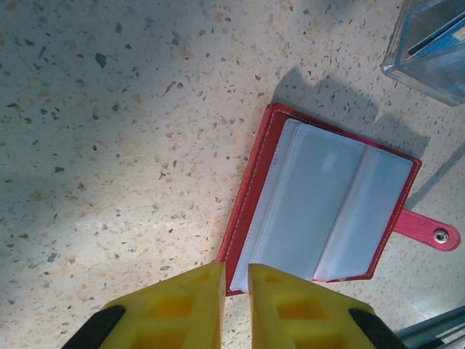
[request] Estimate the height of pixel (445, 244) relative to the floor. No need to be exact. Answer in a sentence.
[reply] Relative to the floor, the height of pixel (445, 244) is 4 cm.
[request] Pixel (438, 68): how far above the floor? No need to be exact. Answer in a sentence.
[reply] Pixel (438, 68) is 2 cm above the floor.
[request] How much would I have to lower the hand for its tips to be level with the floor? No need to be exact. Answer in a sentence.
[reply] The tool tip's height over the floor is 5 cm.
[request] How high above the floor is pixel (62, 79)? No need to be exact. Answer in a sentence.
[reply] Relative to the floor, the height of pixel (62, 79) is 0 cm.
